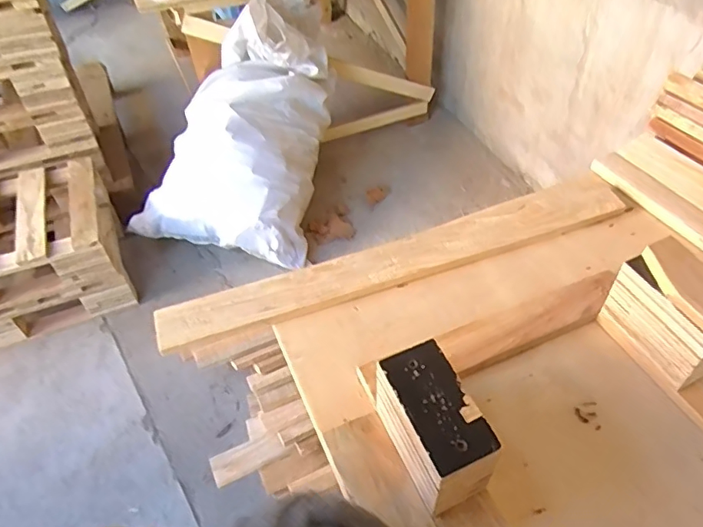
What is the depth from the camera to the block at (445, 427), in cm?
47.4
